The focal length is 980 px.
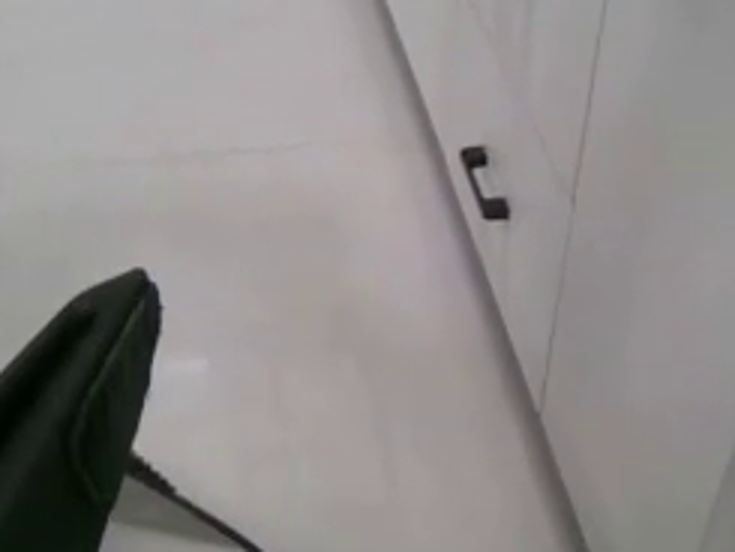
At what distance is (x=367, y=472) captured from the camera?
0.915m

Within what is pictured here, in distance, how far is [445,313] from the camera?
1060mm

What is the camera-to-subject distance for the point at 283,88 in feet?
4.737

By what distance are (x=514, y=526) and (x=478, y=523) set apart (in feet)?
0.106

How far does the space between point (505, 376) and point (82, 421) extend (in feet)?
2.978

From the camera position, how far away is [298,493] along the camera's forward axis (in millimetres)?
907

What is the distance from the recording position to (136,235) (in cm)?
122.3

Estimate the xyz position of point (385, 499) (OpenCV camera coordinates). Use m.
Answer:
(0.015, 0.206, 0.888)

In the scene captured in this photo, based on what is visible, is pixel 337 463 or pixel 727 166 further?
pixel 337 463

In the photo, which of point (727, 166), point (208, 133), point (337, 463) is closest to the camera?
point (727, 166)

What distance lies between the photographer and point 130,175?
4.340 ft

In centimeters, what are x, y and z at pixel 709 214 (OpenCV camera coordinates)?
(18.3, -3.3, 51.1)

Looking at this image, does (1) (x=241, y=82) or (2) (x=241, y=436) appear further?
(1) (x=241, y=82)

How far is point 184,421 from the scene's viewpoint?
0.991 m

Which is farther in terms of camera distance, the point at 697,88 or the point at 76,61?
the point at 76,61

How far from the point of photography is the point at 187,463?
3.124 feet

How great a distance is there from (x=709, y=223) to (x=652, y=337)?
124 millimetres

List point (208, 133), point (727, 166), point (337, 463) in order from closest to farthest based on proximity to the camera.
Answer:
point (727, 166) < point (337, 463) < point (208, 133)

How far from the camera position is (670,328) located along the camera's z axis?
1.916ft

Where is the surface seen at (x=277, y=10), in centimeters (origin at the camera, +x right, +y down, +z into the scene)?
(-14.5, -42.7, 162.6)

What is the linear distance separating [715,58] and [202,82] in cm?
109.0

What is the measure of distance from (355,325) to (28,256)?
42.8 centimetres

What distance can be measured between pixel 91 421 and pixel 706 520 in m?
0.495
